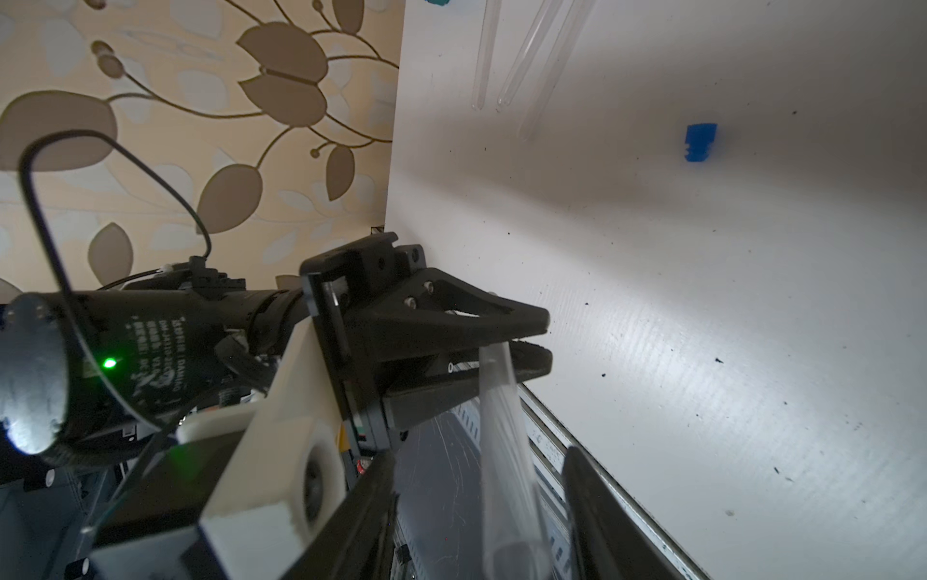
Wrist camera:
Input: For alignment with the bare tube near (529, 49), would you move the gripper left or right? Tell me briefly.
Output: To center on the bare tube near (529, 49), the arm must translate right.
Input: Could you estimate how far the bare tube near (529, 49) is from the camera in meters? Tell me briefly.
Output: From where the picture was taken, the bare tube near (529, 49) is about 0.322 metres away.
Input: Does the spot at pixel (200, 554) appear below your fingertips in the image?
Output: Yes.
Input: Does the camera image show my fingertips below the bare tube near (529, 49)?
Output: Yes.
